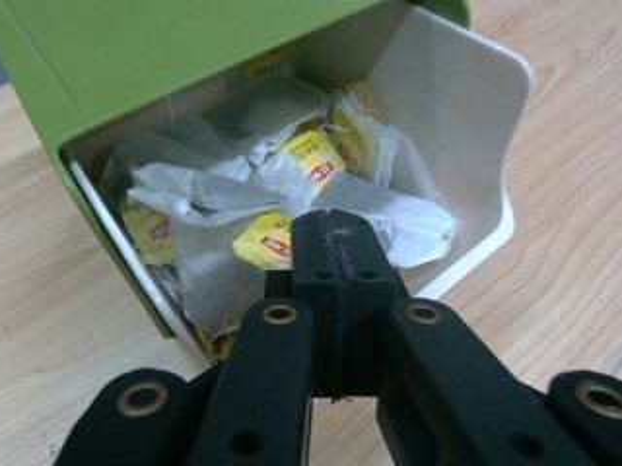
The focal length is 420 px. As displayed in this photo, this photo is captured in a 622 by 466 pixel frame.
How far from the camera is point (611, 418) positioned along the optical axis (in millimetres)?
55

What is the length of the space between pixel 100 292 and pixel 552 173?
11.02 inches

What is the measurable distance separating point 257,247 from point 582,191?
213 millimetres

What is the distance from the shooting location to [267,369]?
61 mm

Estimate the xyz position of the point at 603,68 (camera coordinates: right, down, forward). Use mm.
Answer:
(224, -126, 334)

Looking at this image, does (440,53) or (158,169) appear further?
(440,53)

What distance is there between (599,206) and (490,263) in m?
0.083

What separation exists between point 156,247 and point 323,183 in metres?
0.081

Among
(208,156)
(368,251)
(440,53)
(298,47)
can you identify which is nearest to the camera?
(368,251)

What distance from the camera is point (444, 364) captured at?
6.3 centimetres

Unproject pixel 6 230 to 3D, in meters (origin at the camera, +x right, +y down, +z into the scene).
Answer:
(-0.185, -0.002, 0.245)

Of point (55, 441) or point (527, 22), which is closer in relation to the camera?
point (55, 441)

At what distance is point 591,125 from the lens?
298mm

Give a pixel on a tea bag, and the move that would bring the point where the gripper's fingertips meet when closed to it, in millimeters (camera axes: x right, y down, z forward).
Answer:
(265,239), offset (-21, -5, 52)

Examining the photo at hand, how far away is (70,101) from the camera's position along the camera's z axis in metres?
0.114

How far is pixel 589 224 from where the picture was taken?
0.824 ft

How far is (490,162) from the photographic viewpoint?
169mm

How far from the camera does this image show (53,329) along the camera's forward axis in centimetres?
20.9
